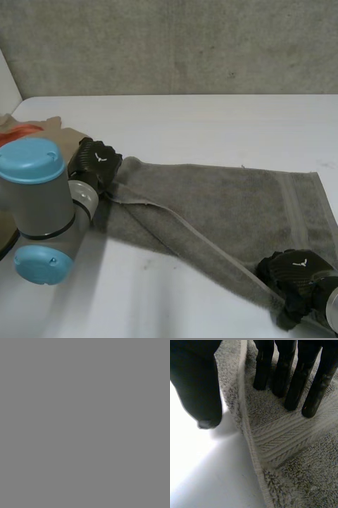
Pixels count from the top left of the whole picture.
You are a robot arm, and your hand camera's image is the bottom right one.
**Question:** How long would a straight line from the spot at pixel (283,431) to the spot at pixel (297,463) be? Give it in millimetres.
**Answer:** 32

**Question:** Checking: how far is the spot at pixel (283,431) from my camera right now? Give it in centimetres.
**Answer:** 13.3

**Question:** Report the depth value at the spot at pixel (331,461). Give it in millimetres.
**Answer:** 119

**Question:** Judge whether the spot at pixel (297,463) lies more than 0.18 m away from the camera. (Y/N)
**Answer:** N

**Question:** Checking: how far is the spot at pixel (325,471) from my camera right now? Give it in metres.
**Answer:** 0.115

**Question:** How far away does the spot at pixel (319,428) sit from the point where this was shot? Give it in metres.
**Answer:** 0.137

